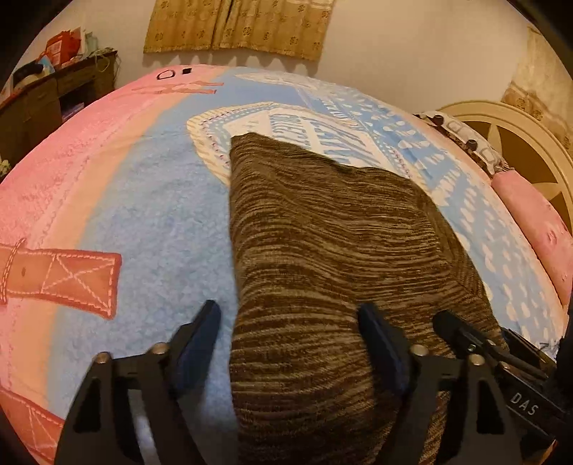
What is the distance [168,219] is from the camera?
0.133m

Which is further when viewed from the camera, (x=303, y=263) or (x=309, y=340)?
(x=303, y=263)

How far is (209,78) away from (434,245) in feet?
2.264

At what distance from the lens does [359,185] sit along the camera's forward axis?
180 millimetres

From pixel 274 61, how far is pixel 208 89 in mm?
1488

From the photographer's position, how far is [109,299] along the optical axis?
8.9 centimetres

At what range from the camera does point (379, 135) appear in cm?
39.2

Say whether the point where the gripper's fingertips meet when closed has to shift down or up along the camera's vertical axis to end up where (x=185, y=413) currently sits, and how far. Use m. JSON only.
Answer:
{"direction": "down", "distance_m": 0.042}

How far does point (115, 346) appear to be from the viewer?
0.250 feet

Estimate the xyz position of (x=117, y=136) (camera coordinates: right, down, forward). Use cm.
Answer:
(-21.6, -13.7, 18.8)

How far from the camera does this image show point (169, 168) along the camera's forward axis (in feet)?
0.548

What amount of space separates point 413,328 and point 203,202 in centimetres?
16.5

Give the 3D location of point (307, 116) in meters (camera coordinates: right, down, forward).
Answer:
(0.035, -0.233, 0.346)

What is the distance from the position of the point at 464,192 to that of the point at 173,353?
508 mm

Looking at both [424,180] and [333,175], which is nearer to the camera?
[333,175]

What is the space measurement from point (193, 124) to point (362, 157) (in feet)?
0.763

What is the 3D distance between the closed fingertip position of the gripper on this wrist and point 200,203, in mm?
93

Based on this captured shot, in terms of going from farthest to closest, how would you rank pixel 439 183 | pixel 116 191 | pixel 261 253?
pixel 439 183 → pixel 116 191 → pixel 261 253

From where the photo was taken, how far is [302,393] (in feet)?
0.220

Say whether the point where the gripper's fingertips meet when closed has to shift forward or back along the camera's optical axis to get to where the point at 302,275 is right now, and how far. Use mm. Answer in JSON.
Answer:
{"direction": "back", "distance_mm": 30}

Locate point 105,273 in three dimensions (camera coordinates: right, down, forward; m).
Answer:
(-0.110, 0.017, 0.097)

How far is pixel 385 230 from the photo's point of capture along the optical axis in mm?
152

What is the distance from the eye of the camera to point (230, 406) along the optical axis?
7.7 centimetres

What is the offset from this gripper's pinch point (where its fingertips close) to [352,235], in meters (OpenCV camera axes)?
(0.043, -0.041, 0.010)

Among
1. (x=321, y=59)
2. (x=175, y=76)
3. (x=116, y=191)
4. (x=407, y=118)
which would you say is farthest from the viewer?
(x=321, y=59)

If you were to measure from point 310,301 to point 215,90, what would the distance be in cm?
49.7

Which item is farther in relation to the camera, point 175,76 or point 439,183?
point 175,76
